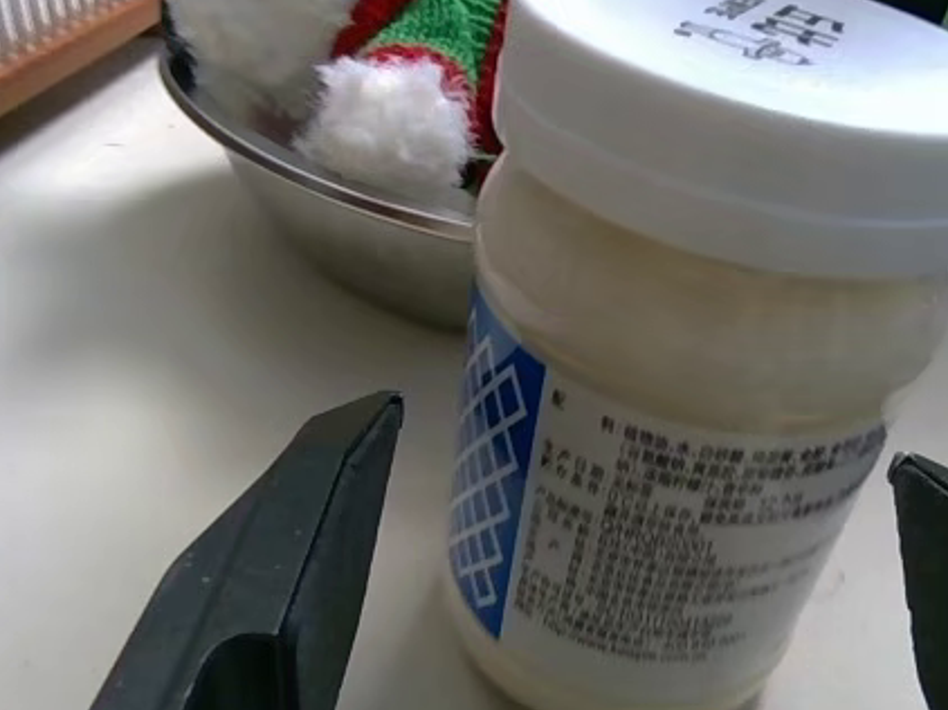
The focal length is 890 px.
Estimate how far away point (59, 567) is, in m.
0.161
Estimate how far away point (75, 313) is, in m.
0.220
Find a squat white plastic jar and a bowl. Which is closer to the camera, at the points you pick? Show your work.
Squat white plastic jar: pixel (744, 178), depth ≈ 8.7 cm
Bowl: pixel (400, 250), depth ≈ 19.9 cm
Comparison: 8.7 < 19.9
Closer: squat white plastic jar
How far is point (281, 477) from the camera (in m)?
0.083
